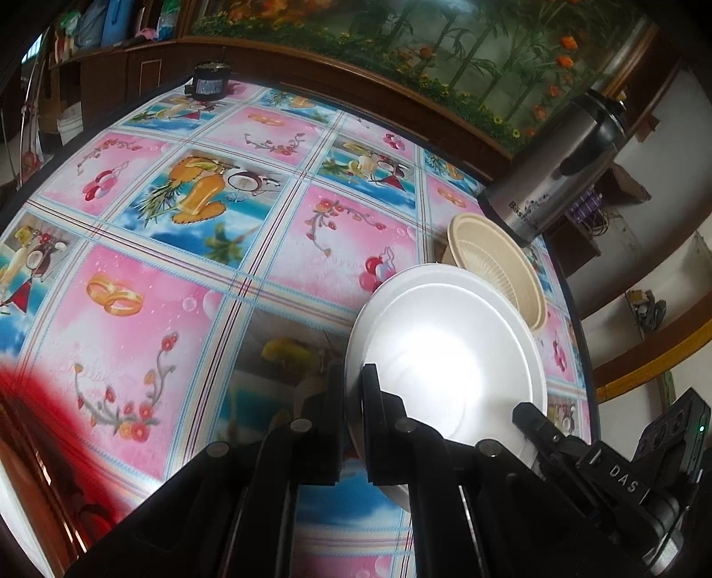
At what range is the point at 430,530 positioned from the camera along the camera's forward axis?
1.57 inches

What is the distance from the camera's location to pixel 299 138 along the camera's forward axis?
0.976 feet

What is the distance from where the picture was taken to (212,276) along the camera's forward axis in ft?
0.55

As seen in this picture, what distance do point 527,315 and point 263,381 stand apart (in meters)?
0.26

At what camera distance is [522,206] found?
34.0 centimetres

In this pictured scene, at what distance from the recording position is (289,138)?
29.0 centimetres

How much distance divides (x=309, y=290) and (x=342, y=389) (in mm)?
109

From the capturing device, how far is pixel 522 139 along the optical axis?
91.3cm

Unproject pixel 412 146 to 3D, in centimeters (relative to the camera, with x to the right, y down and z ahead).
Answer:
(10.2, -26.4, 40.9)

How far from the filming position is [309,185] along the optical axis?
0.25 m

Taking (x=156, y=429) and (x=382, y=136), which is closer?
(x=156, y=429)

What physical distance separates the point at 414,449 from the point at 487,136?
4.200 ft

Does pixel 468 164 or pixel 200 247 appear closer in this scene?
pixel 200 247

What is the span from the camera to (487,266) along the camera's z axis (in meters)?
0.29

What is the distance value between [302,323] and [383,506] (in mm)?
133

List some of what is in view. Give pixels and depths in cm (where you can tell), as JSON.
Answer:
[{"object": "wooden-framed flower panel", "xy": [445, 58]}, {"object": "white foam plate", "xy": [450, 351], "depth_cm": 18.0}, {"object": "small black jar", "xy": [209, 82]}]

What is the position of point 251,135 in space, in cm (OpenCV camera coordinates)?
(-12.0, -19.6, 26.7)

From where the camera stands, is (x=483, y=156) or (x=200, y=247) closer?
(x=200, y=247)
